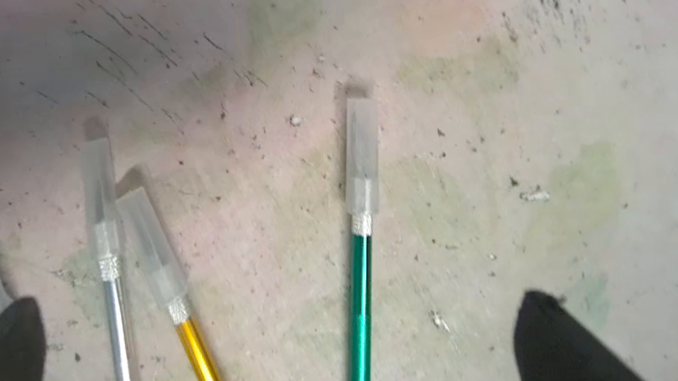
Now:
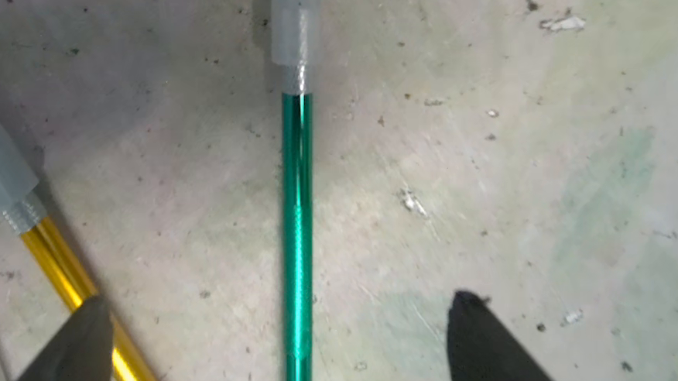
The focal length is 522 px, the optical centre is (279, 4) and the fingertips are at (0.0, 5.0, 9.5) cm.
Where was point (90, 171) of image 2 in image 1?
[220, 283]
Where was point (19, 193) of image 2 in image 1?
[179, 296]
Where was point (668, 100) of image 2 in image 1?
[613, 253]
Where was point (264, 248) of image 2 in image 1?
[335, 350]
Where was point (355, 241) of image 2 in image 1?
[400, 349]
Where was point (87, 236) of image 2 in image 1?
[213, 332]
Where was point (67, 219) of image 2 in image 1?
[201, 318]
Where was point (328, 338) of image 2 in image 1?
out of view
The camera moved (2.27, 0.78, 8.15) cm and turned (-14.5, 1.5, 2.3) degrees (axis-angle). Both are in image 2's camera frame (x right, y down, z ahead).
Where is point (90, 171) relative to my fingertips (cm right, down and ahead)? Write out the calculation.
Match in image 1: (220, 283)
Lens distortion: small
With the camera's turn undone = (220, 283) rotated by (14.5, -1.5, -2.3) degrees = (220, 133)
Disparity in x = 220 − 90 = 130 px
Pixels from centre = 220 − 279 = -59 px
Depth = (focal length × move right − pixels from centre × move ahead) ÷ disparity = (522 × 2.27 − (-59) × 8.15) ÷ 130 = (1184.94 − (-480.85)) ÷ 130 = 1665.79 ÷ 130 = 12.8 cm
Right of the camera ≈ -4.6 cm
Down from the camera ≈ 3.8 cm
Offset = (right, down, depth) − fingertips = (-4.6, 3.8, 12.8) − (0.0, 5.0, 9.5) = (-4.6, -1.2, 3.3) cm
Between the fingers? no
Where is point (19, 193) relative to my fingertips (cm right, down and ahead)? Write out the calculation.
Match in image 1: (179, 296)
Lens distortion: small
With the camera's turn undone = (179, 296) rotated by (14.5, -1.5, -2.3) degrees = (184, 146)
Disparity in x = 184 − 19 = 165 px
Pixels from centre = 184 − 279 = -95 px
Depth = (focal length × move right − pixels from centre × move ahead) ÷ disparity = (522 × 2.27 − (-95) × 8.15) ÷ 165 = (1184.94 − (-774.25)) ÷ 165 = 1959.19 ÷ 165 = 11.9 cm
Right of the camera ≈ -6.0 cm
Down from the camera ≈ 4.0 cm
Offset = (right, down, depth) − fingertips = (-6.0, 4.0, 11.9) − (0.0, 5.0, 9.5) = (-6.0, -1.0, 2.4) cm
Between the fingers? no
